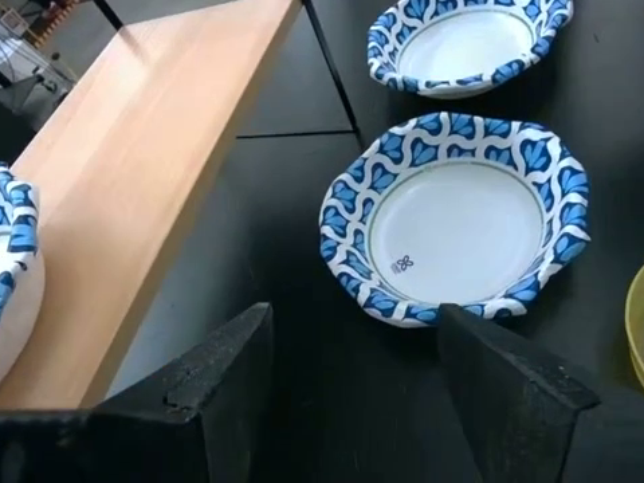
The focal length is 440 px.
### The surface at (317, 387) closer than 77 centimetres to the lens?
yep

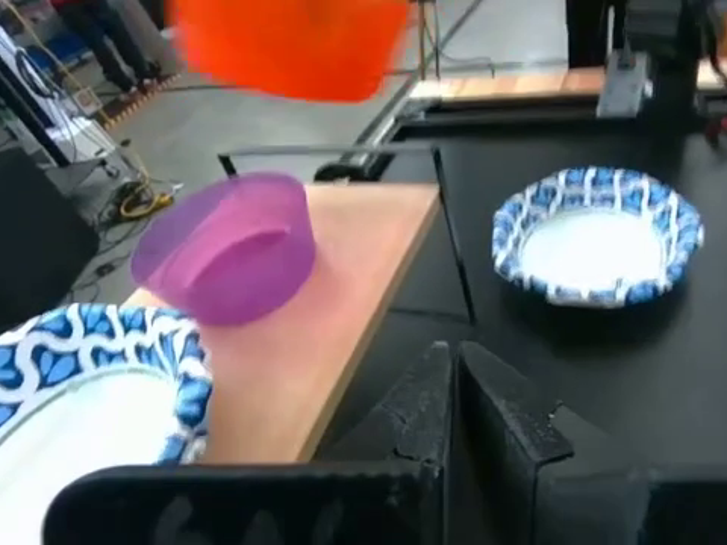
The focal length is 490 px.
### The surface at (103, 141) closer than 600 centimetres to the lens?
yep

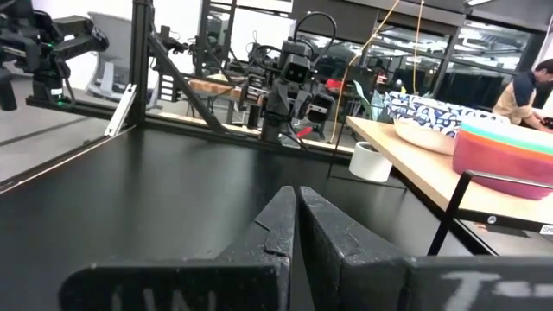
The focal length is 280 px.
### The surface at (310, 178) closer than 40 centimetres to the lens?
nope

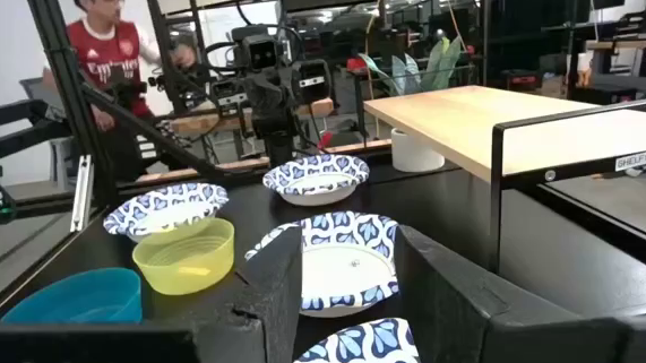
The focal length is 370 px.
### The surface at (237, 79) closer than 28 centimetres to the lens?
nope

